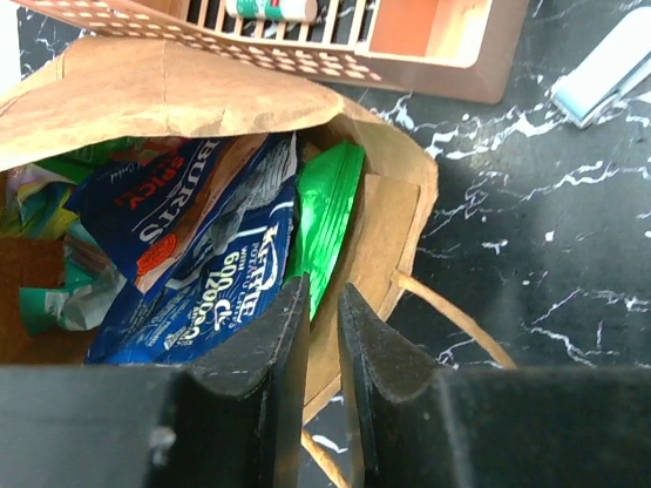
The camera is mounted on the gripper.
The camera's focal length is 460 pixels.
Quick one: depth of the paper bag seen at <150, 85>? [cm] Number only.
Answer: 18.8
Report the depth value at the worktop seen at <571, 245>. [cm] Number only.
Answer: 28.9
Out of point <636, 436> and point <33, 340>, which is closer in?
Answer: point <636, 436>
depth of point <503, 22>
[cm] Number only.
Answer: 25.6
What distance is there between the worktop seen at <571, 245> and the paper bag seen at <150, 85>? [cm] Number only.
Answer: 25.8
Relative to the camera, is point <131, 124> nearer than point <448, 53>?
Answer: yes
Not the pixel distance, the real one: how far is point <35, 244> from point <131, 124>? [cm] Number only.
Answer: 27.1
